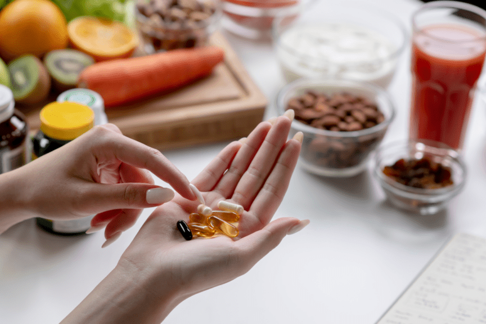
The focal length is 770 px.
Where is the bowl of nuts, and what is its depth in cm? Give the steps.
Position in the image: (337, 122)
Edge pixels: (278, 94), (378, 143)
Apparent size = √((378 − 278)² + (143 − 94)²) = 111 px
Actual size ≈ 11.0 cm
Distance = focal length × actual size ÷ apparent size = 770 × 11.0 ÷ 111 = 76.3 cm
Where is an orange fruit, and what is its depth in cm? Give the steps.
Position in the image: (102, 38)
Edge pixels: (67, 29), (135, 46)
Apparent size = √((135 − 67)² + (46 − 29)²) = 70 px
Actual size ≈ 7.8 cm
Distance = focal length × actual size ÷ apparent size = 770 × 7.8 ÷ 70 = 85.8 cm
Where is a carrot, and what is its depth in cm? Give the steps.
Position in the image: (148, 73)
Edge pixels: (79, 86), (223, 58)
Apparent size = √((223 − 79)² + (86 − 58)²) = 147 px
Actual size ≈ 15.5 cm
Distance = focal length × actual size ÷ apparent size = 770 × 15.5 ÷ 147 = 81.2 cm
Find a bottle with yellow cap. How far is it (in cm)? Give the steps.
Position in the image: (55, 138)
Edge pixels: (62, 102), (62, 234)
Apparent size = 234 − 102 = 132 px
Actual size ≈ 11.1 cm
Distance = focal length × actual size ÷ apparent size = 770 × 11.1 ÷ 132 = 64.8 cm
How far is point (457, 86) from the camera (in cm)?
73.9
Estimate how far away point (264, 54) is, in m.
0.949
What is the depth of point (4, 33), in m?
0.793
